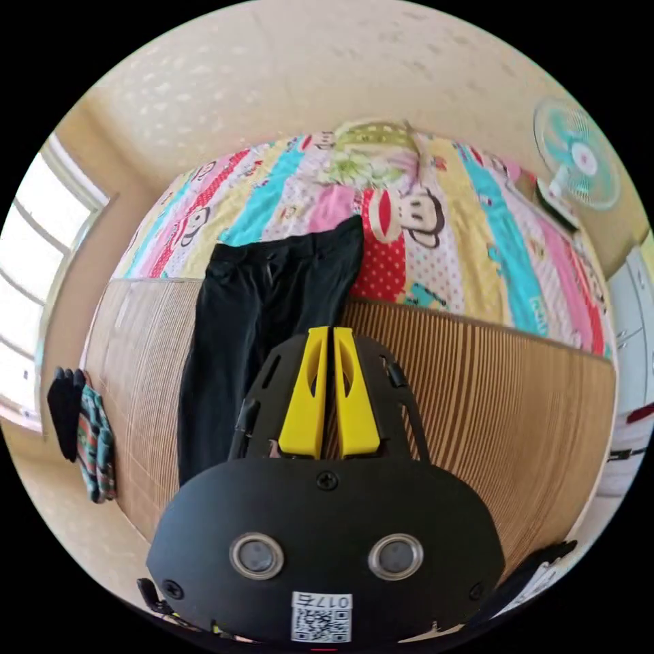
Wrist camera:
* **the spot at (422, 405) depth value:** 24.2 cm
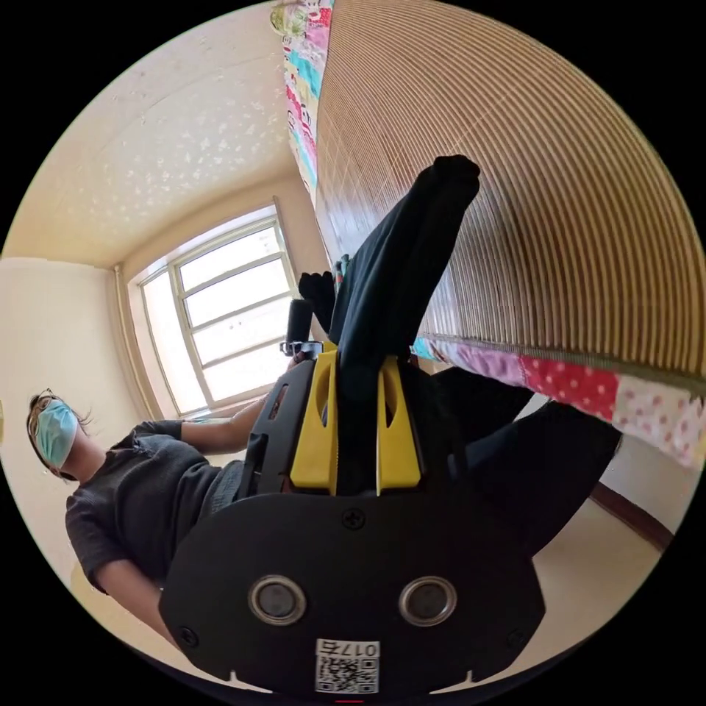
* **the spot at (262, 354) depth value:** 221.9 cm
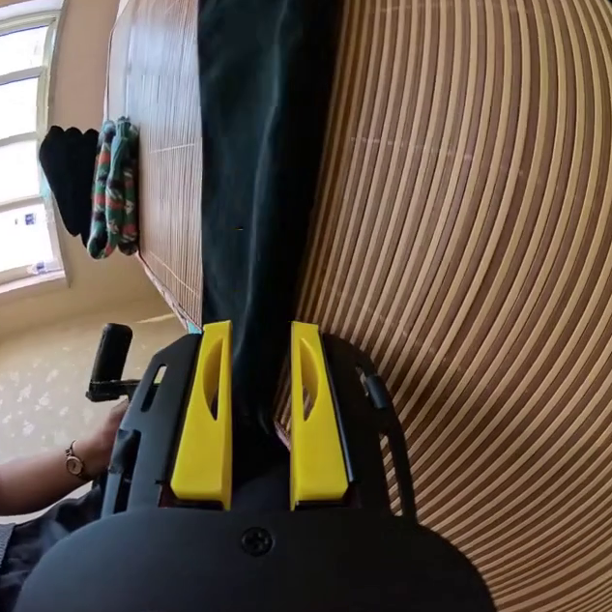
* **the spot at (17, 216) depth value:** 100.5 cm
